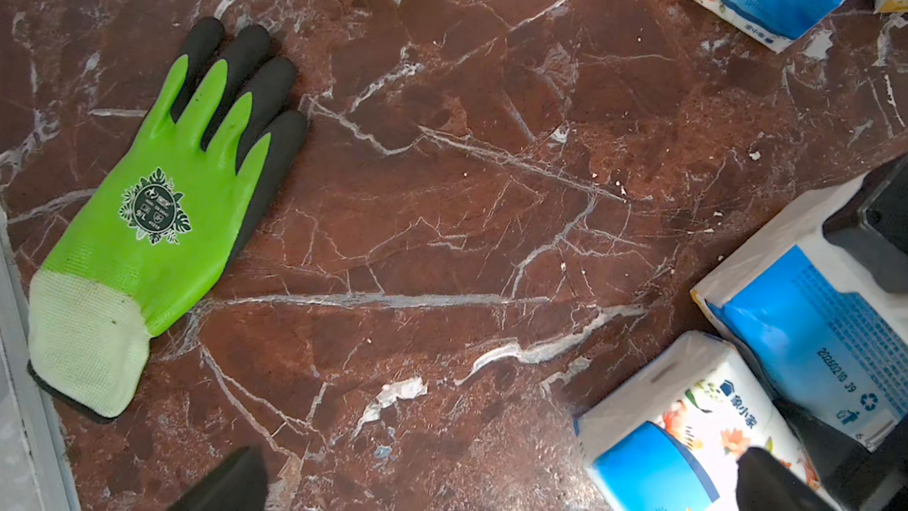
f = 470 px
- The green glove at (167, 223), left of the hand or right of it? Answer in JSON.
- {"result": "left"}
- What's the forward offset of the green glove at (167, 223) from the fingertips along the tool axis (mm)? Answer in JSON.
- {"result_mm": 194}
